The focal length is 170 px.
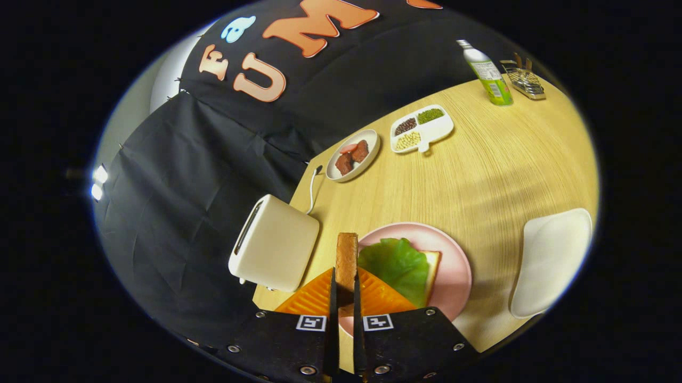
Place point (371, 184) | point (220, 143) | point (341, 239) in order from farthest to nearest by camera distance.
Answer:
point (220, 143)
point (371, 184)
point (341, 239)

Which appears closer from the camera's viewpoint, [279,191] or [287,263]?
[287,263]

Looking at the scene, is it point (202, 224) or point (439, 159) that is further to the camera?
point (202, 224)

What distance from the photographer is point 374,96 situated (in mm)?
558

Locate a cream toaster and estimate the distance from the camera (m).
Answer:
(274, 244), 0.319 m

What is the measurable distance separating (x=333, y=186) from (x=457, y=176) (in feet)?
1.121

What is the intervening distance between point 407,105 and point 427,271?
0.575m

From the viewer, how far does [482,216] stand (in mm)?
168

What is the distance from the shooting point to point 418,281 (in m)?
0.159

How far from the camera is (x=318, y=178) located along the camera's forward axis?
2.044ft

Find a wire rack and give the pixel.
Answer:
[525,81]

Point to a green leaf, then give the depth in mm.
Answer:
(398, 263), 179 mm

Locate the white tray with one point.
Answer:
(551,260)

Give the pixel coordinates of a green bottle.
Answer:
(489, 74)

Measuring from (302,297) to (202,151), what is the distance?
124.6cm

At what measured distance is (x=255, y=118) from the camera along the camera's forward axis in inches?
34.77

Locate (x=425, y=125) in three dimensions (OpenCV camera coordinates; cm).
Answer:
(17.7, -18.6, 32.9)

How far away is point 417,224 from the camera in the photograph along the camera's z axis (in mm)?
197

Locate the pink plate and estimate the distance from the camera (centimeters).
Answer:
(455, 266), 14.9 centimeters

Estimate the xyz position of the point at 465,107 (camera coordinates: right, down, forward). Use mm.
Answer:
(274, -240, 275)

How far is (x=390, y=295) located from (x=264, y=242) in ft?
0.929

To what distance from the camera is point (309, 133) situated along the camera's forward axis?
908 millimetres

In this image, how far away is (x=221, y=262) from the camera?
72.2cm
